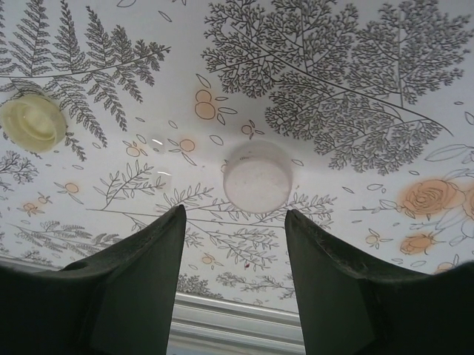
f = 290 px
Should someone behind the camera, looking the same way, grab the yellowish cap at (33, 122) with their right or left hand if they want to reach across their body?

right

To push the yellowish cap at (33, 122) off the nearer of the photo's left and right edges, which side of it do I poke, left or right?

right

